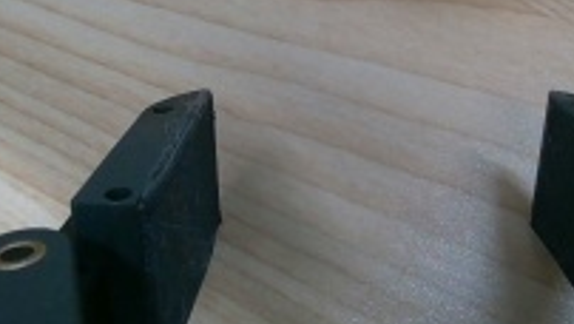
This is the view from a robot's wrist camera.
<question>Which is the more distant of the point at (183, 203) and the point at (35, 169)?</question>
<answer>the point at (35, 169)</answer>
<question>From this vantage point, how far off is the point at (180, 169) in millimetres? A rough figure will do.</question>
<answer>75 mm</answer>
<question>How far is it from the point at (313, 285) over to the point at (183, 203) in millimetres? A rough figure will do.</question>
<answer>33 mm</answer>
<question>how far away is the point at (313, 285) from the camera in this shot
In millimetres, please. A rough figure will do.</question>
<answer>102 mm</answer>
